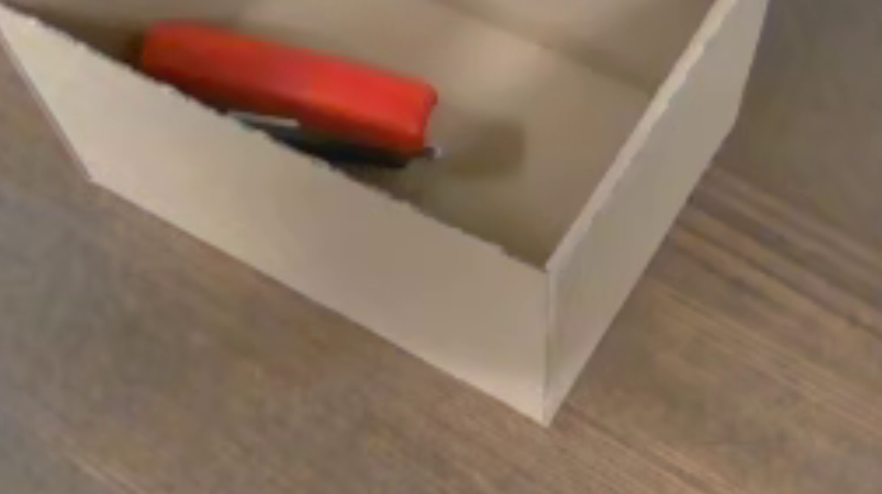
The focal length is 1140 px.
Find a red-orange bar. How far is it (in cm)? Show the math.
Location: (358, 103)
Endpoints: (138, 49), (427, 122)
Size in the image = √((427 − 138)² + (122 − 49)²) = 298 px
Actual size ≈ 10.3 cm
Distance from the camera = focal length × actual size ÷ size in the image = 1140 × 10.3 ÷ 298 = 39.4 cm
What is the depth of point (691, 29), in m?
0.371
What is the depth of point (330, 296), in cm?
37.6
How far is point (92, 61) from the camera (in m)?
0.319
